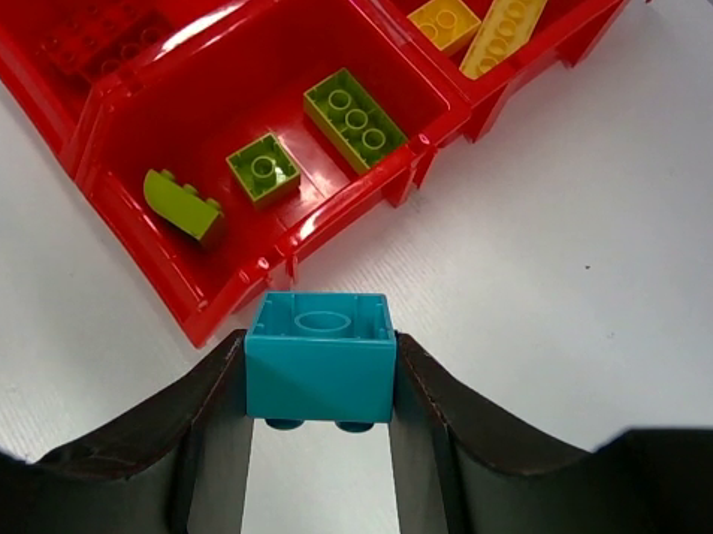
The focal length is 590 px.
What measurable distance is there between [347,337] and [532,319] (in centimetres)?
23.6

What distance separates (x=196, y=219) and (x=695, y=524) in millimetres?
301

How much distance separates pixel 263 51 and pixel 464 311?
186mm

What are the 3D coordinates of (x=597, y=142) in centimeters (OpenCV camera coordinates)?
(15.2, -7.9, 38.2)

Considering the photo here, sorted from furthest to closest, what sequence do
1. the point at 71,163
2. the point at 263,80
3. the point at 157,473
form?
the point at 263,80 → the point at 71,163 → the point at 157,473

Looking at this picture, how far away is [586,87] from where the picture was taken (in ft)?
1.286

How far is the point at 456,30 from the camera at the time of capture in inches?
14.63

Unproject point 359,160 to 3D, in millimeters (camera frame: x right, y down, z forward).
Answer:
(1, -61, 339)

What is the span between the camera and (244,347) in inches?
5.04

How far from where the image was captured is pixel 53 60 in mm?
351

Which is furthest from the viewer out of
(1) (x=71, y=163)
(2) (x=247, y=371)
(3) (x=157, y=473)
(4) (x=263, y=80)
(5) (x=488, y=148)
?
(5) (x=488, y=148)

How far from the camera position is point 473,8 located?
39.6 centimetres

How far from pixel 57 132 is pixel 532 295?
0.287 metres

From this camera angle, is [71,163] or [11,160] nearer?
[71,163]

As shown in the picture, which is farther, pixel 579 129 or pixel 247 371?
pixel 579 129

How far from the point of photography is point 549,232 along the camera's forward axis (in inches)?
14.30

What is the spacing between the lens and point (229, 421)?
0.109 m

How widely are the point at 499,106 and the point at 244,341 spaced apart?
25.9cm

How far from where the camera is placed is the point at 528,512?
4.9 centimetres

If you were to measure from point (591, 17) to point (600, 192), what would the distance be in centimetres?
10.6

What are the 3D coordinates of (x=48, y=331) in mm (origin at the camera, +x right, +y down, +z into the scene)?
(-175, 37, 323)

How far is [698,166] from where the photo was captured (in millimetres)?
383
